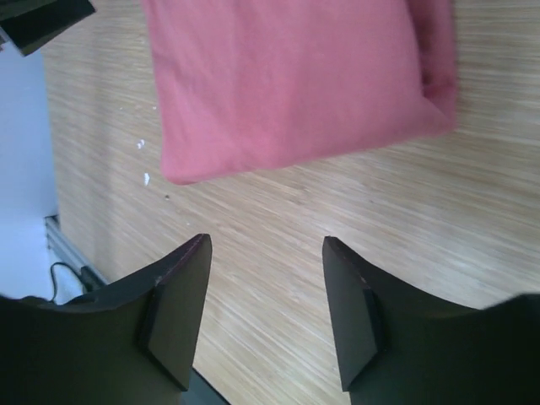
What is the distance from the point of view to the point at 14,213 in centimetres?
69.4

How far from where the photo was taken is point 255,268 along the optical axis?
0.31 meters

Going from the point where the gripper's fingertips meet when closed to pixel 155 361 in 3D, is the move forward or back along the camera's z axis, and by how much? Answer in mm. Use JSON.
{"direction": "back", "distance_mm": 69}

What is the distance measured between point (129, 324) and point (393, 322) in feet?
0.17

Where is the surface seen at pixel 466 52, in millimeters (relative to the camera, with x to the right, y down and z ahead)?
(102, -78, 171)

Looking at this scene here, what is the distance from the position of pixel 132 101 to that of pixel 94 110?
0.12 m

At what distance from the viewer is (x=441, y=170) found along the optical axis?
0.19m

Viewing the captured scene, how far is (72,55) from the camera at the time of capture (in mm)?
488

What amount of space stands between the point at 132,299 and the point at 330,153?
173 mm

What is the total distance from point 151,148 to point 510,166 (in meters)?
0.35

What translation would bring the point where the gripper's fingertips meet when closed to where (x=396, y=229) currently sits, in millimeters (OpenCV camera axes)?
(84, -1, 64)

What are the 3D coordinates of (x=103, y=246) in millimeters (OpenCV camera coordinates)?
(-279, 74, 545)

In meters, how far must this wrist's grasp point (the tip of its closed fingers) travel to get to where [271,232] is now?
0.14

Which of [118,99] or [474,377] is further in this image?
[118,99]

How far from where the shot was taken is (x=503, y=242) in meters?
0.18

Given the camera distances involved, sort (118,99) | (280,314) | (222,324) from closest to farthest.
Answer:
(280,314) < (222,324) < (118,99)

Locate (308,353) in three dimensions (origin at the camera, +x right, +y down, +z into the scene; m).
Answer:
(0.032, 0.131, 0.285)

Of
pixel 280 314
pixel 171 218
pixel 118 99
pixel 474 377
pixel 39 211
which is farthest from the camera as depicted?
pixel 39 211

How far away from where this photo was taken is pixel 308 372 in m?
0.29

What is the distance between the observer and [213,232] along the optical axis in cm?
34.1

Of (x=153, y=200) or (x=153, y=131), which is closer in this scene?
(x=153, y=131)

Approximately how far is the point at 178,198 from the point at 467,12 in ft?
1.00

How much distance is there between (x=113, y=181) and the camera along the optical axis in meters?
0.48

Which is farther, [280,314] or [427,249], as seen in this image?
[280,314]

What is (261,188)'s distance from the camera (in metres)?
0.29

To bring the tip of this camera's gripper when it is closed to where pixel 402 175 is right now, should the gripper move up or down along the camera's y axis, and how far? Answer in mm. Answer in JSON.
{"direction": "up", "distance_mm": 35}

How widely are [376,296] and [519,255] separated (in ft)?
0.46
